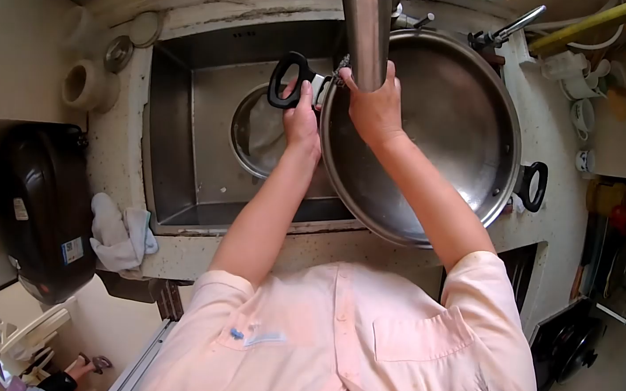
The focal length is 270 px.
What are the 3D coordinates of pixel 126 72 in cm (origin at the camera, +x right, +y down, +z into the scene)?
(-39.3, -25.5, 42.8)

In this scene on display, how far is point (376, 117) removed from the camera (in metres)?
0.323

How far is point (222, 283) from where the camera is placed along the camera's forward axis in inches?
12.24

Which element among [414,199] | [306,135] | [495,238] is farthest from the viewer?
[495,238]

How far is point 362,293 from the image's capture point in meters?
0.343

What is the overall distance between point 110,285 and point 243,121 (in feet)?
2.156

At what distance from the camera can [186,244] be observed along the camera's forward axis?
0.494m

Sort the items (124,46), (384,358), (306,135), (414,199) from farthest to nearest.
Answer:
1. (124,46)
2. (306,135)
3. (414,199)
4. (384,358)

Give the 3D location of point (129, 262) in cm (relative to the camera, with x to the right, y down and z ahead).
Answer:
(-37.1, 14.4, 45.1)

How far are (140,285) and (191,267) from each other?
307 mm

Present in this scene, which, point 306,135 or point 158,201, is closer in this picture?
point 306,135

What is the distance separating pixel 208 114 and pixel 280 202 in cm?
45.0

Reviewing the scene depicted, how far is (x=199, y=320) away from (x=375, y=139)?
0.969 feet

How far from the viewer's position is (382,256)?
0.512 m

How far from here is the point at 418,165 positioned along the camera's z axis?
0.318 meters

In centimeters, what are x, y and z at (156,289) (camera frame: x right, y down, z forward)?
(-46.0, 28.8, 67.5)

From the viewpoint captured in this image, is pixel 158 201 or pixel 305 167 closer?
pixel 305 167

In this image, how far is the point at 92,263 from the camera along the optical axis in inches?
16.60

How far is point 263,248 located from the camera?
13.86 inches

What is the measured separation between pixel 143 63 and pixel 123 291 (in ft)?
2.154

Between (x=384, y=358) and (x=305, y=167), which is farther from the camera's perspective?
(x=305, y=167)

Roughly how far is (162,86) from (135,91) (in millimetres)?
71

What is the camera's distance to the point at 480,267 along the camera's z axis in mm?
262
